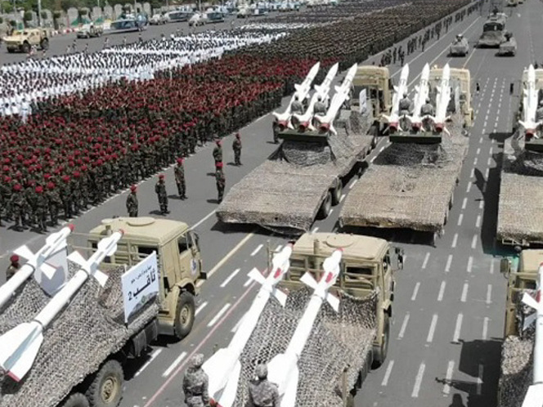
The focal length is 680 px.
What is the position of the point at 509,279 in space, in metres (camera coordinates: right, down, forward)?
(3.79, 1.22, 10.77)

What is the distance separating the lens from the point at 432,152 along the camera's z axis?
20336 millimetres

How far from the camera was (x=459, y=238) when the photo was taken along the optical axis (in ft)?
59.8

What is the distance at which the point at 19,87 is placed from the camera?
1432 inches

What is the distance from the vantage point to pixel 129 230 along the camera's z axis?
12.5 metres

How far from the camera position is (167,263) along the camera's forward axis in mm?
12418

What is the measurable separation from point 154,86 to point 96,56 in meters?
15.2

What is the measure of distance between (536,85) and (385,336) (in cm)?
1803

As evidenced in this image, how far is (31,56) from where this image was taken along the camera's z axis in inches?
2110

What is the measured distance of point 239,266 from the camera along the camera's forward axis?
54.8ft

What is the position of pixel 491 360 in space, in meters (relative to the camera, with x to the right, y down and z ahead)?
(4.03, 2.88, 12.39)

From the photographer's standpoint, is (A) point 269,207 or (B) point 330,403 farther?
(A) point 269,207

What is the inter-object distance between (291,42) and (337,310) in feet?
155

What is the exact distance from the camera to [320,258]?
37.8 ft

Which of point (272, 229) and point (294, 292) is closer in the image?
point (294, 292)

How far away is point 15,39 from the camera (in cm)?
6092

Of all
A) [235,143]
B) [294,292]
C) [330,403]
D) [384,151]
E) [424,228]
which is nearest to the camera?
[330,403]

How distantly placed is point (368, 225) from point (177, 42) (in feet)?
152

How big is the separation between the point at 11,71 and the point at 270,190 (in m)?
31.9

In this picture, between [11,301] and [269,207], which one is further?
[269,207]

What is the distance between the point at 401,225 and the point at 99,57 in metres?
36.6

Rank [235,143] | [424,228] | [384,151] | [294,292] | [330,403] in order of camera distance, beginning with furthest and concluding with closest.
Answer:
[235,143] → [384,151] → [424,228] → [294,292] → [330,403]

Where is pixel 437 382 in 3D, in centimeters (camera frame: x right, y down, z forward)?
(287, 310, 1178)
